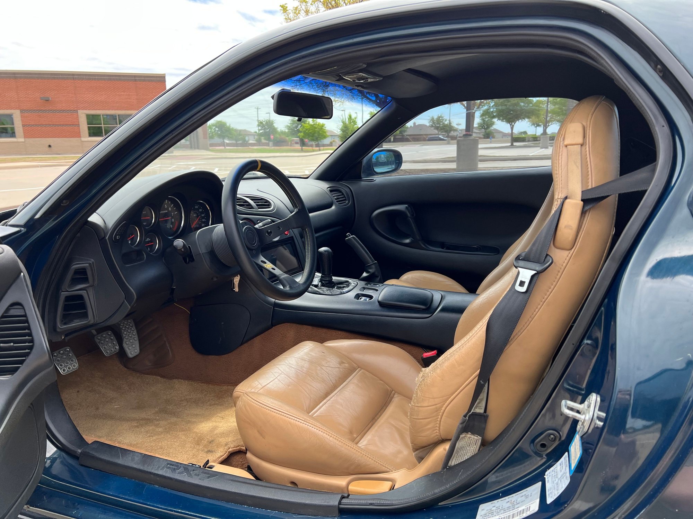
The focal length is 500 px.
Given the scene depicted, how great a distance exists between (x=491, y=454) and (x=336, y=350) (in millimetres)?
955

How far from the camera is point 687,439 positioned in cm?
61

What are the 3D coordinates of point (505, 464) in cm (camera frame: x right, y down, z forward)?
(27, 35, 87)

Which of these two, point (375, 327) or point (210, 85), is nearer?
point (210, 85)

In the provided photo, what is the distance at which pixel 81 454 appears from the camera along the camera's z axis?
117 cm

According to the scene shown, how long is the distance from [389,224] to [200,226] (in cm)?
137

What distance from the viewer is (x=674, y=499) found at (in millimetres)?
607

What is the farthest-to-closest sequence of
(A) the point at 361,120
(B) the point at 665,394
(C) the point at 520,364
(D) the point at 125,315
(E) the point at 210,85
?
(A) the point at 361,120
(D) the point at 125,315
(E) the point at 210,85
(C) the point at 520,364
(B) the point at 665,394

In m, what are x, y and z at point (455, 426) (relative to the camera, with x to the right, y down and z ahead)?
(0.22, 0.34, 1.02)

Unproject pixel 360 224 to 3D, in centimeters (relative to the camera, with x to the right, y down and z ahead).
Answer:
(9, -23, 330)

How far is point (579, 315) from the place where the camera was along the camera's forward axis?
2.80 feet

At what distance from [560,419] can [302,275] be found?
54.2 inches

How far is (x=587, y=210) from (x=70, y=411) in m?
1.99

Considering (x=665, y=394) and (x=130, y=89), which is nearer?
(x=665, y=394)

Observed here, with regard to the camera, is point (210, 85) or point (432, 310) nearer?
point (210, 85)

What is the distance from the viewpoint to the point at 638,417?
65 cm

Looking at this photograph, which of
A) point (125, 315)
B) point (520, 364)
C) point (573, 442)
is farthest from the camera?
point (125, 315)

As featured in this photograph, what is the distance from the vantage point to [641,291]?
0.70 metres

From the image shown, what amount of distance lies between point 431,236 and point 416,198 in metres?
0.26

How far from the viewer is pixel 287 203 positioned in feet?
8.80

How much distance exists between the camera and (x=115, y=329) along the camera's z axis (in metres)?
2.12

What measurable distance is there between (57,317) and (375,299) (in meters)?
1.22

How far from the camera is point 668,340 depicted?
650 millimetres
